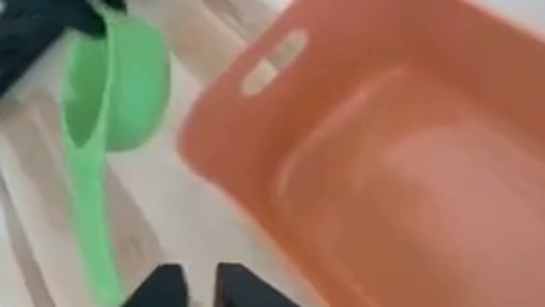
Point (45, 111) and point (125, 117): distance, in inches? 12
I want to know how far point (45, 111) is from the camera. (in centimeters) 59
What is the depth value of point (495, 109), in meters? 0.38
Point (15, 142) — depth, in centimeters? 58
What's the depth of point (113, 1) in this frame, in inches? 13
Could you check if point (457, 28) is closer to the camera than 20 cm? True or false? false
